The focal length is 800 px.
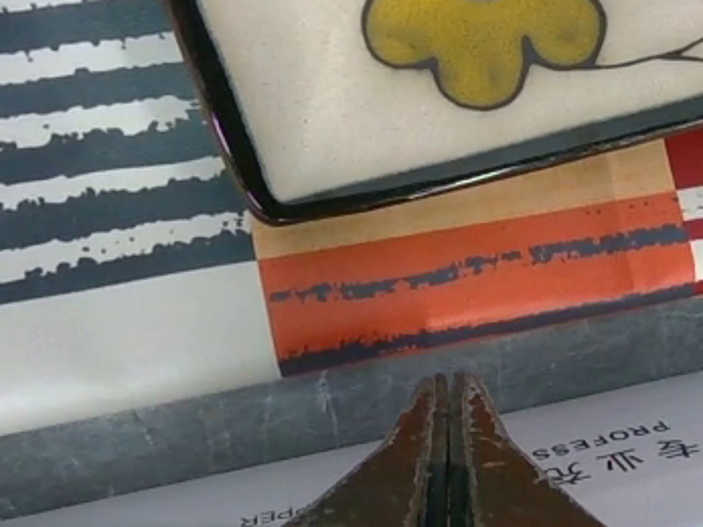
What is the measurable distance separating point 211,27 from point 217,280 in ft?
0.159

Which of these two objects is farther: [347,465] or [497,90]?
[347,465]

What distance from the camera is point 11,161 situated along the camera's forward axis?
16.2 cm

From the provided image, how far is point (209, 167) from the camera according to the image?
0.542ft

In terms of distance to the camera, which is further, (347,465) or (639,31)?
(347,465)

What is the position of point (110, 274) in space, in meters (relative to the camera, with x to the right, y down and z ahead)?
(-0.047, 0.002, 0.163)

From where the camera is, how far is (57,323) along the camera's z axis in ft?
0.529

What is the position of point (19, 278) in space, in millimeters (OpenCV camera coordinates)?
(-63, 3, 162)

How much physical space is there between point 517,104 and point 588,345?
0.066m

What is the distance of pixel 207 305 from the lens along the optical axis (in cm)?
16.2

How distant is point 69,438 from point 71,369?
1.03 inches

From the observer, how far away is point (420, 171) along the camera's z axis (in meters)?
0.150

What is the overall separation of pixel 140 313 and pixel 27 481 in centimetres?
5.1

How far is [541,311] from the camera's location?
0.165 metres

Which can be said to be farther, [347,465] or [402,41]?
[347,465]

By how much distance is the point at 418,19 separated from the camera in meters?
0.152

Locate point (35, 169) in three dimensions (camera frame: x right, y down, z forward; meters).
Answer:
(-0.060, -0.018, 0.163)

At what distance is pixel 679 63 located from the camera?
15.2 centimetres

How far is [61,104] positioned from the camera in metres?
0.161

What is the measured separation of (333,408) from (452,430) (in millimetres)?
70
